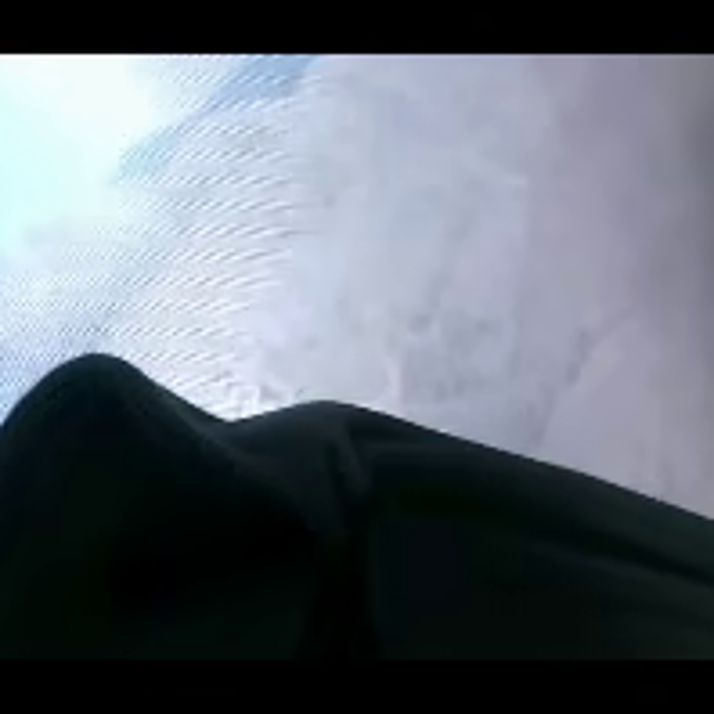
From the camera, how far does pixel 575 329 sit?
11.16 inches

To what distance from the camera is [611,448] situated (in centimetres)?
29.1

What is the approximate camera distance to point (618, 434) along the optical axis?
29.2 cm

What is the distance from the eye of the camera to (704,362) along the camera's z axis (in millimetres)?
306

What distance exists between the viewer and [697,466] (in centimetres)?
30.8

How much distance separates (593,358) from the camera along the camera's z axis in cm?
28.7

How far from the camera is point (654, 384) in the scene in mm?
297
